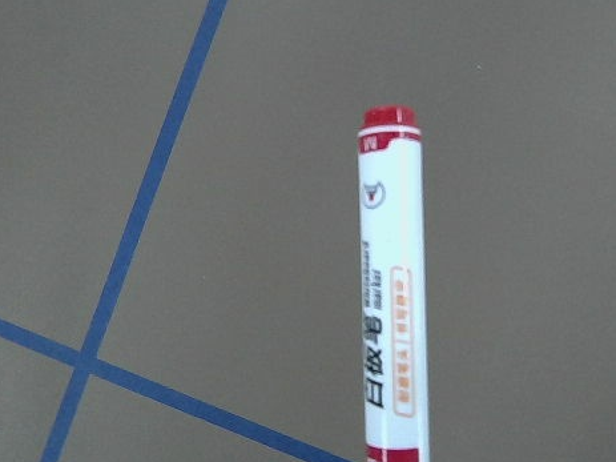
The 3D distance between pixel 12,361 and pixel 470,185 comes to 29.1 cm.
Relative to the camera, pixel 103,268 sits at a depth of 37.5 cm.
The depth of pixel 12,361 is 38.6 cm.
